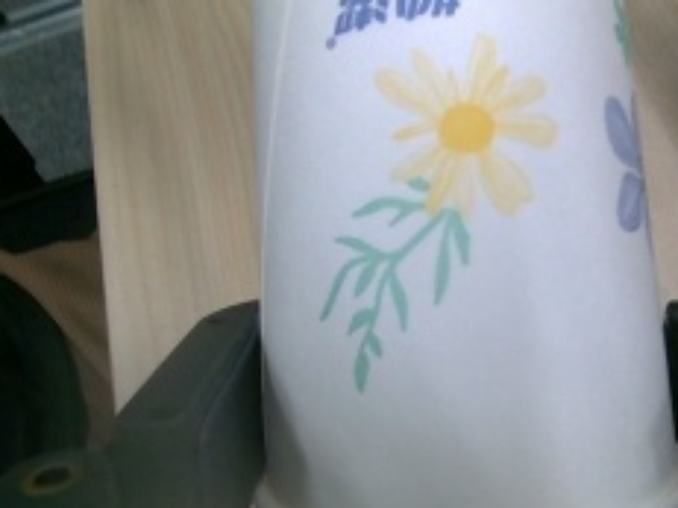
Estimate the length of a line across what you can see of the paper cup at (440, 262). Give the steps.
Actual size ≈ 4.2 cm
Edge pixels: (265, 262), (653, 262)
Size in pixels = 653 − 265 = 388 px
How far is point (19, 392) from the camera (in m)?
0.281
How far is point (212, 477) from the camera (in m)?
0.062
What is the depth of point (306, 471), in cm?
6.4
